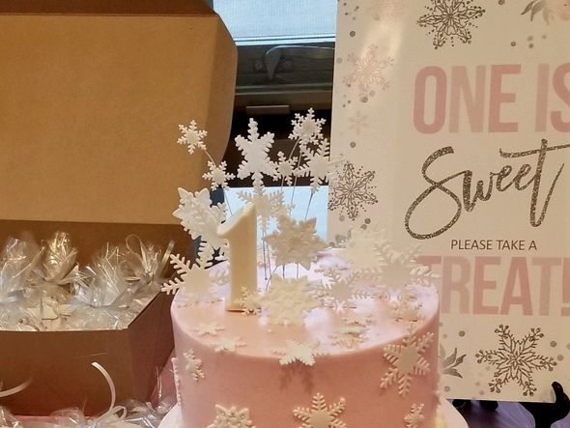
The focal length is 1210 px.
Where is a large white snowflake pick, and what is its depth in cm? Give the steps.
Location: (255, 156)
Edges: (252, 119), (258, 187)
Apparent size = √((258 − 252)² + (187 − 119)²) = 68 px
True size ≈ 4.8 cm
Depth = focal length × true size / apparent size = 1210 × 4.8 / 68 = 85.4 cm
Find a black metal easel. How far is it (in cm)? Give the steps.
Location: (537, 413)
Edges: (454, 406), (565, 415)
Apparent size = √((565 − 454)² + (415 − 406)²) = 111 px
True size ≈ 9.9 cm
Depth = focal length × true size / apparent size = 1210 × 9.9 / 111 = 107.9 cm
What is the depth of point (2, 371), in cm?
109.7
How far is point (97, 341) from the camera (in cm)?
106.5
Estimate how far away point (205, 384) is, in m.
0.828
